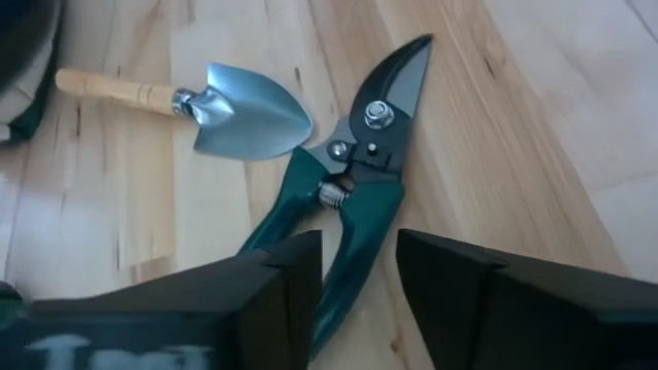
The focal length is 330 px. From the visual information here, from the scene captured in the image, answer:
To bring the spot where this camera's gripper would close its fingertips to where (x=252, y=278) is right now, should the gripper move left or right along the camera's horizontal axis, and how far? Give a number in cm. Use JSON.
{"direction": "left", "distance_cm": 2.4}

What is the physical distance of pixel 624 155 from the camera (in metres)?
0.113

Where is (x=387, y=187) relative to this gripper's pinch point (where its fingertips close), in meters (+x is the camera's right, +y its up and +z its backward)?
(0.012, 0.019, -0.020)

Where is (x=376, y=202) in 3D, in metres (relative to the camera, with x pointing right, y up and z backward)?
(0.018, -0.006, -0.128)

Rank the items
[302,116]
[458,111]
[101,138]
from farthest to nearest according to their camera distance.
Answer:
[101,138] → [302,116] → [458,111]

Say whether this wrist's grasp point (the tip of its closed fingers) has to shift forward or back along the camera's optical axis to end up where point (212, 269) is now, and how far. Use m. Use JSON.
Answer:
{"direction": "back", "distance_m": 0.044}

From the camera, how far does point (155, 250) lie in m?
0.170

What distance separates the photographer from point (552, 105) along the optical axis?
4.95 inches

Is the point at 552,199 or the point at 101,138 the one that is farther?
the point at 101,138

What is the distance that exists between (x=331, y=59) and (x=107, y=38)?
7.42 inches

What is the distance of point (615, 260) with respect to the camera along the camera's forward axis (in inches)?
4.15

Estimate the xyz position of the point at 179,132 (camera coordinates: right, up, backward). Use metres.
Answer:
(-0.087, 0.032, -0.189)

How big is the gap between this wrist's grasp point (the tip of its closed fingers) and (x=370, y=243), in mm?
16

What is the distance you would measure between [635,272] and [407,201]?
7.4cm

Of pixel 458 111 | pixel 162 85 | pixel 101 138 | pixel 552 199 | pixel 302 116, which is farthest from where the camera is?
pixel 101 138

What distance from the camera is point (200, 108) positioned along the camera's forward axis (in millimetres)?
177

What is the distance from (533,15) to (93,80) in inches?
9.21

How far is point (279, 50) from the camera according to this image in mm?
182

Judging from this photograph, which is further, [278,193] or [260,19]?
[260,19]

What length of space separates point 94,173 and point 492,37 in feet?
0.761

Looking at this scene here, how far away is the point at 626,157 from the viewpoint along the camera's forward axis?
0.370ft

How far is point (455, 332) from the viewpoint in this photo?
6.7 cm

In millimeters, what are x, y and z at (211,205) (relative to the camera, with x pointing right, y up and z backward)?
(-60, -8, -166)

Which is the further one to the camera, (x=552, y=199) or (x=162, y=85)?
(x=162, y=85)

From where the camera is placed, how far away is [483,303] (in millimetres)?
61

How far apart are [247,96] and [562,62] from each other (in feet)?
0.456
